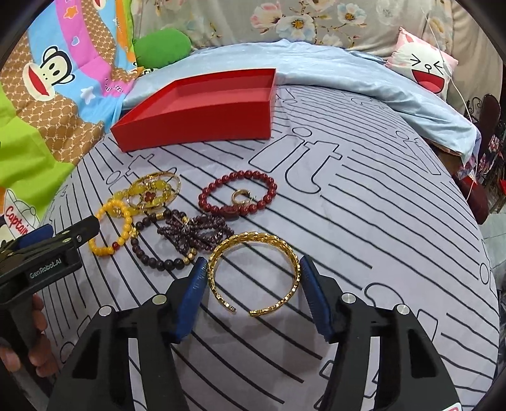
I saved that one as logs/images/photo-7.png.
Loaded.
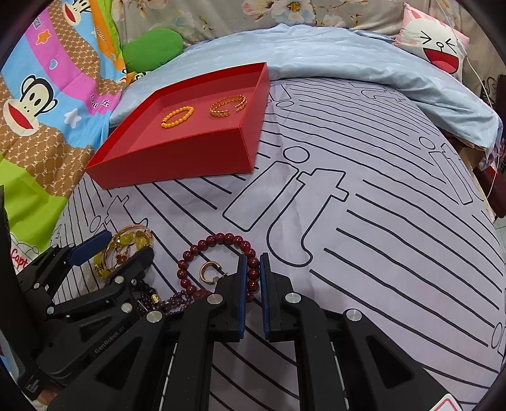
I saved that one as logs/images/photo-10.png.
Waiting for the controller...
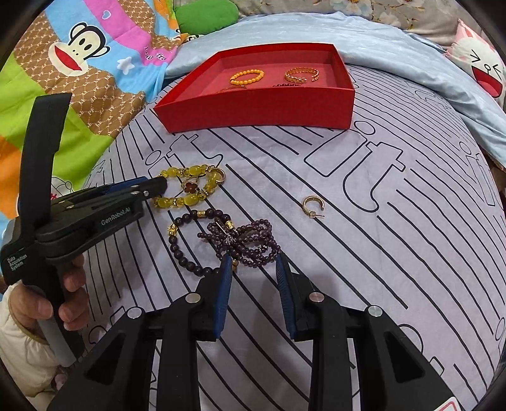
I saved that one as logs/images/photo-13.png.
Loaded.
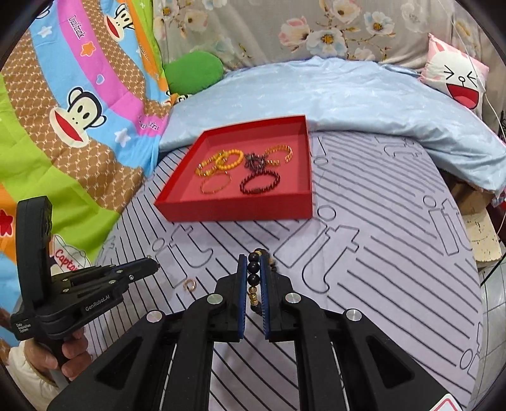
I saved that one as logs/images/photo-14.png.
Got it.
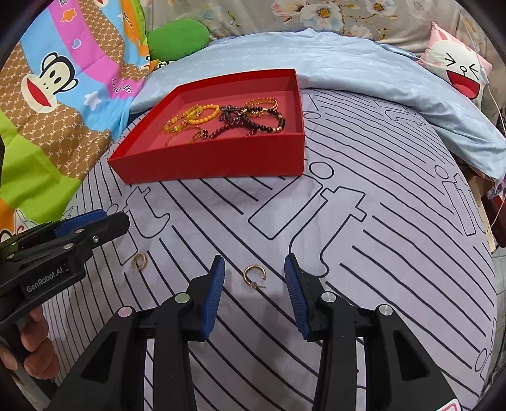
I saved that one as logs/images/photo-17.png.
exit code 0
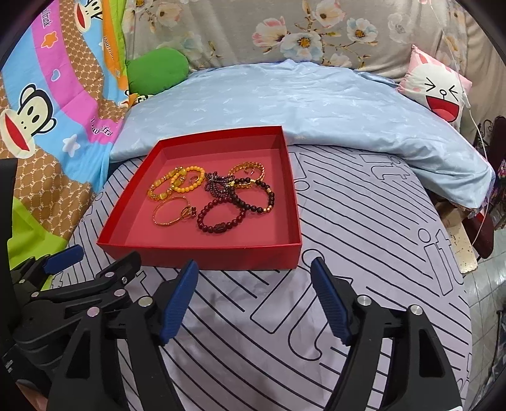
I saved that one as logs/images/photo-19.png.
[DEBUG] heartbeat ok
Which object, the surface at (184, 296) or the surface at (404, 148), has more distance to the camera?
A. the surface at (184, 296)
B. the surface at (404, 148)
B
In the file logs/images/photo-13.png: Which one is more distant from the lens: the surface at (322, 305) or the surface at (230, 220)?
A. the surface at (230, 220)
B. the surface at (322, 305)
A
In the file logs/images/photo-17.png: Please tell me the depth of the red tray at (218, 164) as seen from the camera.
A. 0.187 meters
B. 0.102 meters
A
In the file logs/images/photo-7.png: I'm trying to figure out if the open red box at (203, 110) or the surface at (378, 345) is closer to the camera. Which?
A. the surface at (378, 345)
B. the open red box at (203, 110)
A
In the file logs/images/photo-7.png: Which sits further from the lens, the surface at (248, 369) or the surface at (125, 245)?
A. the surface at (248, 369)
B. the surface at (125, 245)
B
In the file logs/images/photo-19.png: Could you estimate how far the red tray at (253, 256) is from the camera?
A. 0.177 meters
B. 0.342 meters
A
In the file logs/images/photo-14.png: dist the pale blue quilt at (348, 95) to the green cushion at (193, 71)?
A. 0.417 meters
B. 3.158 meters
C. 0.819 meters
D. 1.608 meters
C
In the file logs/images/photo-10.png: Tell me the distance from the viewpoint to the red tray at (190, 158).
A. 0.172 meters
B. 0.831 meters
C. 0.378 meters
A
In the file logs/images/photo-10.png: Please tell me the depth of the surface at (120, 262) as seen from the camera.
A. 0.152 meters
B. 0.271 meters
A
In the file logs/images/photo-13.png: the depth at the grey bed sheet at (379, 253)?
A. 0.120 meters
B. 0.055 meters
A
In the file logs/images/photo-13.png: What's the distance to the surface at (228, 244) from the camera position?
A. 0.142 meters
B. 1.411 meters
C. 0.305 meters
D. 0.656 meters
A
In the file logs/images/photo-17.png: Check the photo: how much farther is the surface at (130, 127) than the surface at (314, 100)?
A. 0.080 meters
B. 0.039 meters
A
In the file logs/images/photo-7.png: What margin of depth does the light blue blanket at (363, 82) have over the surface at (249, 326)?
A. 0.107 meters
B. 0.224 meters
B
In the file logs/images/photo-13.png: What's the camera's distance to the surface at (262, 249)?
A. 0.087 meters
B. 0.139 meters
B
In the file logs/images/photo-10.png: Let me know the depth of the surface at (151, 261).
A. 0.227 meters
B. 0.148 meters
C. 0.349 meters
B
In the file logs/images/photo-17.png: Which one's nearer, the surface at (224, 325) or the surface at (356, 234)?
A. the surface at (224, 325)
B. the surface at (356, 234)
A
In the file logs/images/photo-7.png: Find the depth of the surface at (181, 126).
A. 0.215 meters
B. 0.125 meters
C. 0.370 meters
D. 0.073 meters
A
